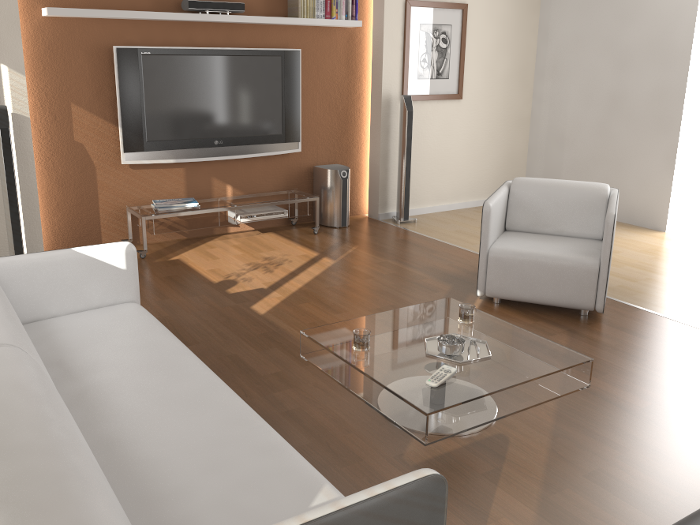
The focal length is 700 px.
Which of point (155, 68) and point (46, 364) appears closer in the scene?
point (46, 364)

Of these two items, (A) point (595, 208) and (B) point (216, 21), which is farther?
(B) point (216, 21)

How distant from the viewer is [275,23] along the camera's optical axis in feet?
18.6

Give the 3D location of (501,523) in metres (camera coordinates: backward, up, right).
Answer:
(-2.38, -0.88, 0.51)

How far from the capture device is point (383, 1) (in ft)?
20.1

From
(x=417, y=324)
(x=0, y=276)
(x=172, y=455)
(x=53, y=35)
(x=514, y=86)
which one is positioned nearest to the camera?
(x=172, y=455)

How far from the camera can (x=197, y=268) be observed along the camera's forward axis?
507 centimetres

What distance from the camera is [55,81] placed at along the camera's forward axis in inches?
198

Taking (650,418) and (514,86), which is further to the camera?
(514,86)

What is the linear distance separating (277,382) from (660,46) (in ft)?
15.9

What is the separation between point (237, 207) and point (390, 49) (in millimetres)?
2054

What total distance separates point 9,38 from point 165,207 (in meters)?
1.57

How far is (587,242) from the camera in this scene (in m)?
4.51

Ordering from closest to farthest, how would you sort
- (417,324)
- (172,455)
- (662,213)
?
(172,455)
(417,324)
(662,213)

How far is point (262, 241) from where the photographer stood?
585 cm

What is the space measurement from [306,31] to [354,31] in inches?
19.9

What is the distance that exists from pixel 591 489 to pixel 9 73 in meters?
4.32

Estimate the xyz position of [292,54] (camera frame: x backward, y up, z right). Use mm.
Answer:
(-5929, 1768, -491)

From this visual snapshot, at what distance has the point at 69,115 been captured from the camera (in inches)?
203

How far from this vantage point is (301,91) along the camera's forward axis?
243 inches

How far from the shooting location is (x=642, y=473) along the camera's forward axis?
8.81 feet

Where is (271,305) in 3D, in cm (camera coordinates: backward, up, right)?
(-437, -27, -49)

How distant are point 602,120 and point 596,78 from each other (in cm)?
41
